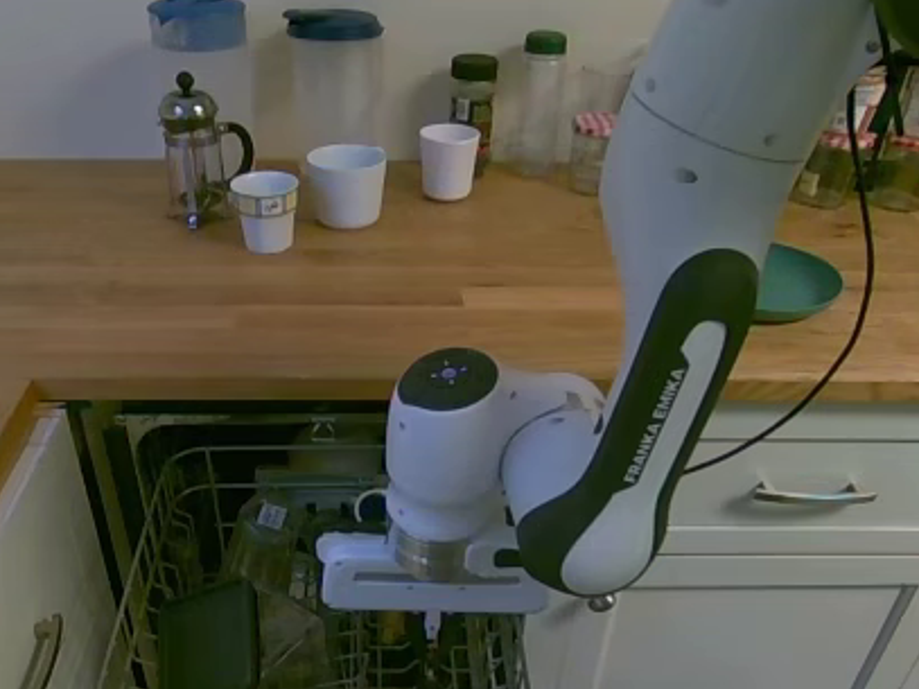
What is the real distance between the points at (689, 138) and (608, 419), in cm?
16.4
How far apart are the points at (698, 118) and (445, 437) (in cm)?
24.8
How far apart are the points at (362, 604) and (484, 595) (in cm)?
10.6
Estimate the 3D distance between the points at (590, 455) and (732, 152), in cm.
19.1
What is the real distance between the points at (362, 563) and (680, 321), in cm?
34.2
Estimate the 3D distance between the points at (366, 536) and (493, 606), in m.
0.131
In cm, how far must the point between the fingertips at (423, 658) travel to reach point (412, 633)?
5.6
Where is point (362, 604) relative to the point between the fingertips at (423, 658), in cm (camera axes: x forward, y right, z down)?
-8.2, -5.9, -6.5
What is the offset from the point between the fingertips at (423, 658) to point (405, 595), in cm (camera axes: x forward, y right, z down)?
-9.4, -2.2, -7.4
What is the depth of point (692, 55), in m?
0.465
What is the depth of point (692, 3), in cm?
46.4
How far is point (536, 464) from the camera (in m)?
0.624
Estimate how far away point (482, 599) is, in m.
0.772
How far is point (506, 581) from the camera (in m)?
0.758
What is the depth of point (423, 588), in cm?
76.6
